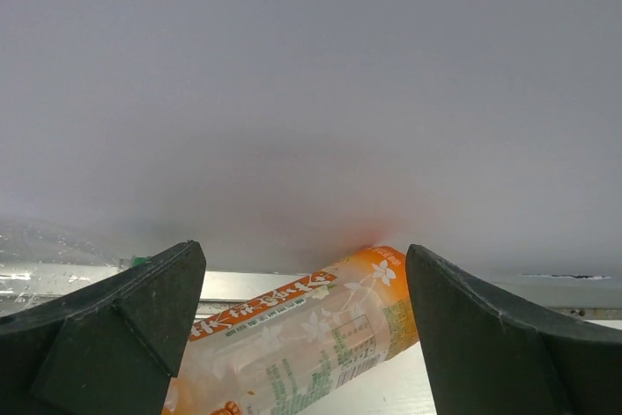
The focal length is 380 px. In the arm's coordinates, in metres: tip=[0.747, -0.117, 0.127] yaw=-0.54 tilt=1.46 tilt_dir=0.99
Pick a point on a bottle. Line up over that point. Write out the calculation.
Bottle: at (277, 351)
Where the gripper would land: (269, 296)
Offset right in the picture ≈ 0.004 m
Offset up in the picture ≈ -0.028 m
Picture right, in the arm's axes = (cos(yaw), sin(yaw)) = (cos(-0.54), sin(-0.54)) = (0.858, -0.514)
Picture up, in the arm's axes = (-sin(yaw), cos(yaw)) = (0.514, 0.858)
Move = offset right × picture right + offset up × picture up = 0.004 × (0.858, -0.514) + (-0.028) × (0.514, 0.858) = (-0.011, -0.026) m
New position = tip + move = (0.747, -0.117) + (-0.011, -0.026) = (0.736, -0.143) m
Length of the move = √((-0.011)² + (-0.026)²) = 0.028 m
Lined up already (within 0.02 m)? 0.028 ≥ 0.02, so no
